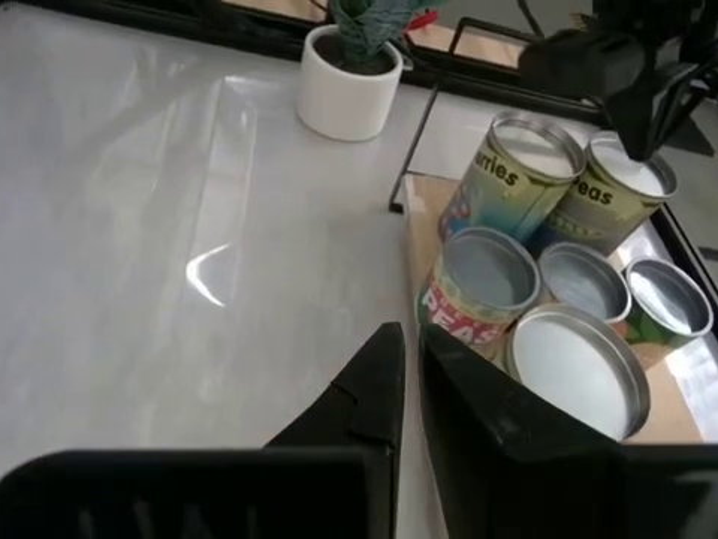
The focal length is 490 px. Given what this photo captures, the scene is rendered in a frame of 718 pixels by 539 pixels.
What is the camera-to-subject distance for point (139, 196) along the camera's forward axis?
0.40m

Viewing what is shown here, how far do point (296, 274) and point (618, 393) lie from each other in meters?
0.24

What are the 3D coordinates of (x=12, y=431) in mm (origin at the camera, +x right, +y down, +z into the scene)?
(-192, 90, 273)

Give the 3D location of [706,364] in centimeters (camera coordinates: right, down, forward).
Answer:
(31.6, 8.6, 43.0)

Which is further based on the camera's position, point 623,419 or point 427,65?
point 427,65

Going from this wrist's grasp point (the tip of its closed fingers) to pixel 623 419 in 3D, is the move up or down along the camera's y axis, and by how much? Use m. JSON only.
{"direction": "down", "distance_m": 0.047}

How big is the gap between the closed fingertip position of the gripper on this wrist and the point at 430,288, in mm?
212

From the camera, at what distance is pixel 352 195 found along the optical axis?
45.5cm

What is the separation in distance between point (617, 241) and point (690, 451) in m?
0.35

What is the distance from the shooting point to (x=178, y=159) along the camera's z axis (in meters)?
0.43

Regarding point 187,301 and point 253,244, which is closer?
point 187,301

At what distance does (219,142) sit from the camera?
458 millimetres

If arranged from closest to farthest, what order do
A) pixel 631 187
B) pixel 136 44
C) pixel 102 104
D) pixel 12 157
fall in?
pixel 631 187 < pixel 12 157 < pixel 102 104 < pixel 136 44

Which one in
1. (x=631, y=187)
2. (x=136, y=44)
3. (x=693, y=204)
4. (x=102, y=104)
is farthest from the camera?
(x=693, y=204)

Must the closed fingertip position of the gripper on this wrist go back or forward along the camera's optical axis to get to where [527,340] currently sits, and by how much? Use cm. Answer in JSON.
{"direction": "forward", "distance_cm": 11.0}

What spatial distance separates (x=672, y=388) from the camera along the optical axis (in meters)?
0.34

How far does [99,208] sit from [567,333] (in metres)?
0.34

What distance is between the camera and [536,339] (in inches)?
8.70

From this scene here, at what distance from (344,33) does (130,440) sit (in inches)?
14.91

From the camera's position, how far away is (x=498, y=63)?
685mm

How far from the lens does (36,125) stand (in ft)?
1.38

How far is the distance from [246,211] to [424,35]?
0.44 m

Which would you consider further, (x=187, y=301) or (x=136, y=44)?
(x=136, y=44)

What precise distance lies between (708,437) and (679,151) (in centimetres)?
279.7

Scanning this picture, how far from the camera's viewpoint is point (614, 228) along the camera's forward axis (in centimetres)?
33.8

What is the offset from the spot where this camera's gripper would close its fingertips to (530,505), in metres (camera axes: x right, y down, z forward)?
(0.004, 0.006, -0.059)

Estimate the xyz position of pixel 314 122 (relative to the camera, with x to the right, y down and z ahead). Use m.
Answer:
(-0.044, -0.149, 0.494)
